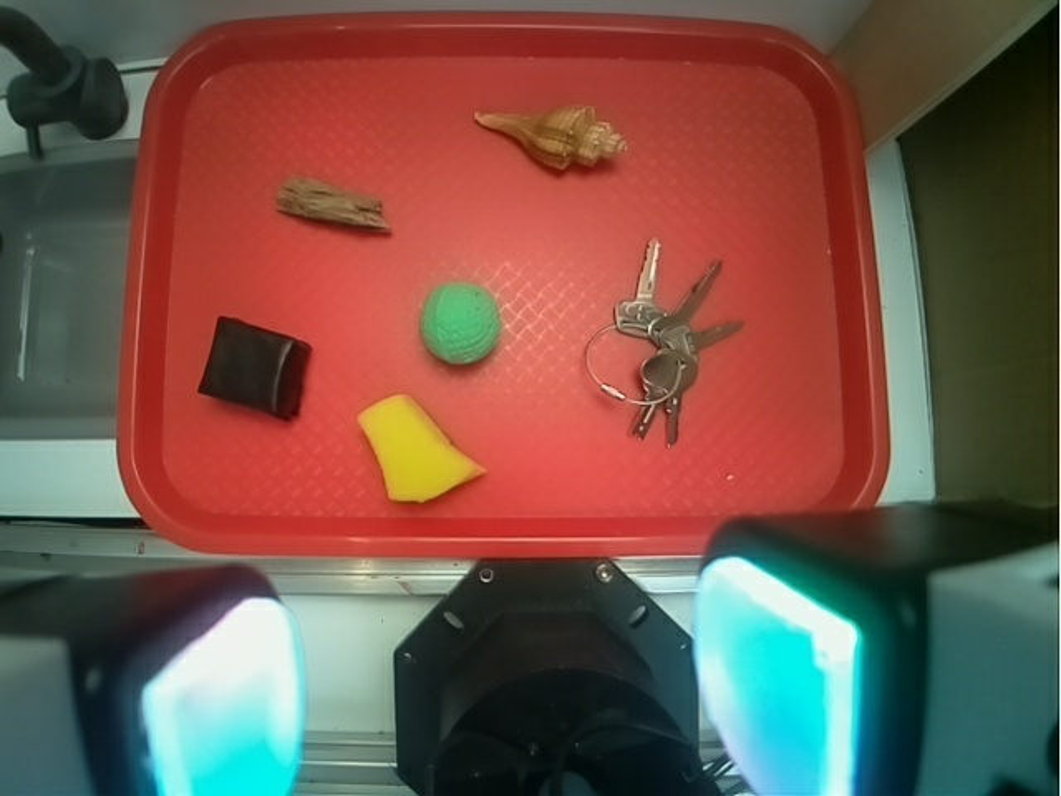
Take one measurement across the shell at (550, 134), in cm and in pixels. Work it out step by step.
Physical span ≈ 3.1 cm
Opposite edges: (549, 111), (552, 167)
Span in pixels = sqrt((552 - 549)^2 + (167 - 111)^2) = 56 px
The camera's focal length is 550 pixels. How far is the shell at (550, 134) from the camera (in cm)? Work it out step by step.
Distance from the camera = focal length * physical span / span in pixels = 550 * 3.1 / 56 = 30.4 cm
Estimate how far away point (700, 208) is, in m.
0.296
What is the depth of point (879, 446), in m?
0.275
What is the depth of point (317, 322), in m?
0.291
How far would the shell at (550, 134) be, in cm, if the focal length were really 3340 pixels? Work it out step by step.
Distance from the camera = focal length * physical span / span in pixels = 3340 * 3.1 / 56 = 184.9 cm
